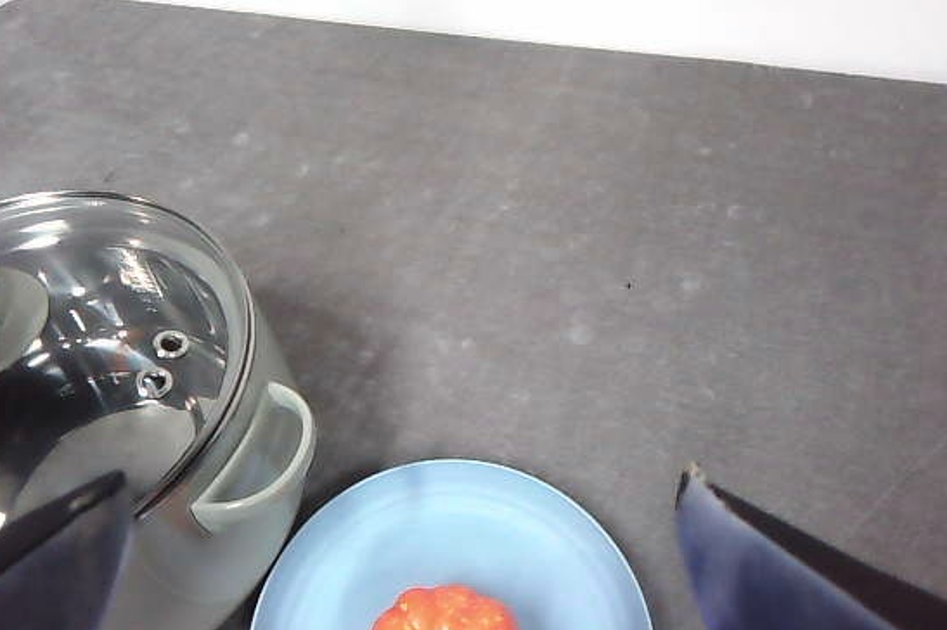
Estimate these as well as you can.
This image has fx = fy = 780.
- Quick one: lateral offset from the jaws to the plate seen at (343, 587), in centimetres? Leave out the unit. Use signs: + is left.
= 3.4
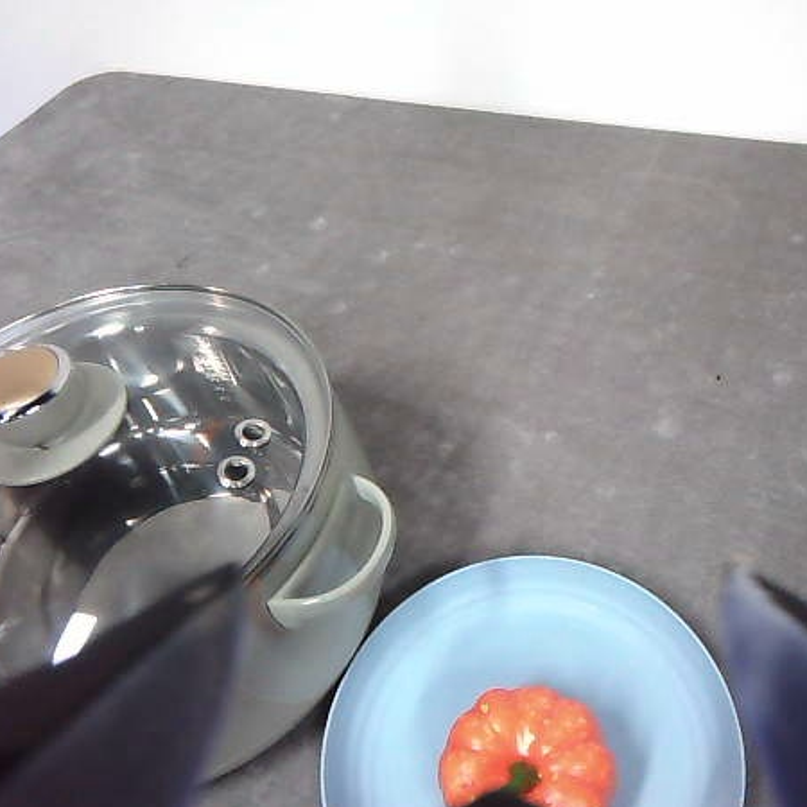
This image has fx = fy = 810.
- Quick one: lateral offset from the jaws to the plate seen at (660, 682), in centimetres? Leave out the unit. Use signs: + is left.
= -9.0
